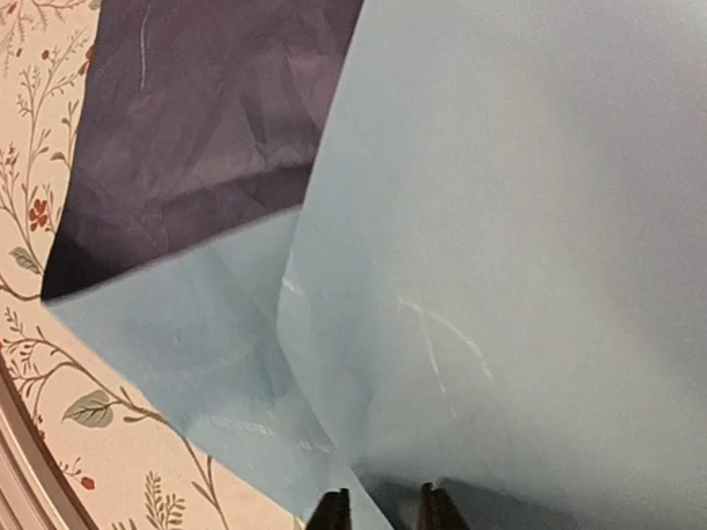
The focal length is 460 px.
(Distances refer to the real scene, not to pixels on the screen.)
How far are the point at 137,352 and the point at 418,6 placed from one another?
13.9 centimetres

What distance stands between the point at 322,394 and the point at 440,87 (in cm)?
8.3

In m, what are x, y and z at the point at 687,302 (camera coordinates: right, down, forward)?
(0.067, 0.007, 0.076)

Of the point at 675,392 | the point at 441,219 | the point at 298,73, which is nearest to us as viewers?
the point at 675,392

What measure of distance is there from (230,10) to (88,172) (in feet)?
0.292

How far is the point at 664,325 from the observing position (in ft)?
0.254

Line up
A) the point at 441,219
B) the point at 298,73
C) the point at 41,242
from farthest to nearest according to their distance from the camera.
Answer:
the point at 41,242 > the point at 298,73 > the point at 441,219

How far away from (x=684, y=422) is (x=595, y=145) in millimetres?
61

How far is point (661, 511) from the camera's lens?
0.236 ft

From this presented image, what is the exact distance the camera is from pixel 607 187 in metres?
0.085

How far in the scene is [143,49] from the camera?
171 mm

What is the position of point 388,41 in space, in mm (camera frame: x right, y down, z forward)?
(9, -62, 117)

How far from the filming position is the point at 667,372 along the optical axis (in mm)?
76

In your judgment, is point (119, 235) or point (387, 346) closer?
point (387, 346)

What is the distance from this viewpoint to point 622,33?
83mm

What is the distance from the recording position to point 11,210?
18.8 centimetres

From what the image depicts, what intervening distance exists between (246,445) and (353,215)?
0.072 m

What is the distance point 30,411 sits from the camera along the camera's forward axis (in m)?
0.169

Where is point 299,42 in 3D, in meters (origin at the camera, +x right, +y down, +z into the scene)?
(-0.019, -0.076, 0.145)

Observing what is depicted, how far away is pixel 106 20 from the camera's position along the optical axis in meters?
0.186

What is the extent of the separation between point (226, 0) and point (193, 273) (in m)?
0.113

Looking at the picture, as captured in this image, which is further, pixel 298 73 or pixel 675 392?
pixel 298 73

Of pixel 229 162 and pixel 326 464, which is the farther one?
pixel 229 162
